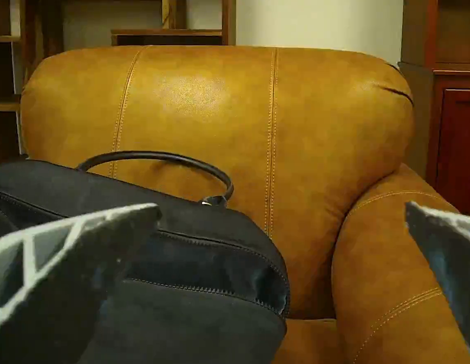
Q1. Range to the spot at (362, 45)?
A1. roughly 168 cm

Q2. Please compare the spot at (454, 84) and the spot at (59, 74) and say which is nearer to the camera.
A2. the spot at (59, 74)

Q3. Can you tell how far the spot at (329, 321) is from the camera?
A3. roughly 71 cm

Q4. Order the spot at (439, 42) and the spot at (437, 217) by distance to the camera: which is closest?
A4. the spot at (437, 217)

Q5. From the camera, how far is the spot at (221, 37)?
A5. roughly 147 cm

